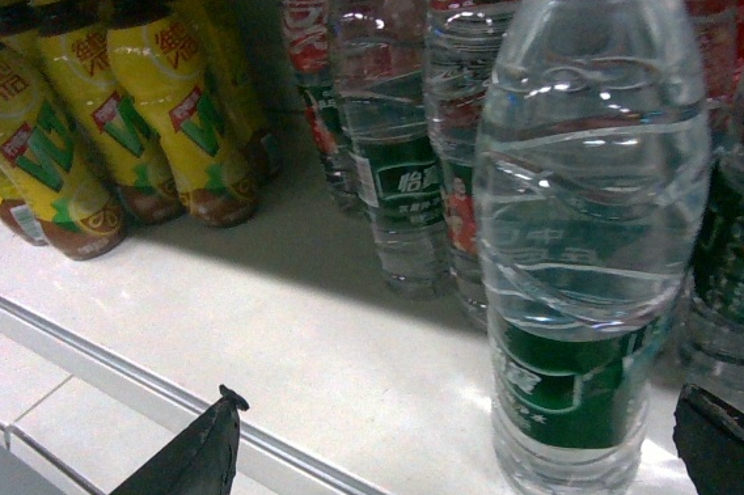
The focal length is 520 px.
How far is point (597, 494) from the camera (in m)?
0.210
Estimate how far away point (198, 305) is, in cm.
38.9
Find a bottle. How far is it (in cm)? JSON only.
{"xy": [592, 164], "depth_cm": 12.3}
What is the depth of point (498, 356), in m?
0.175
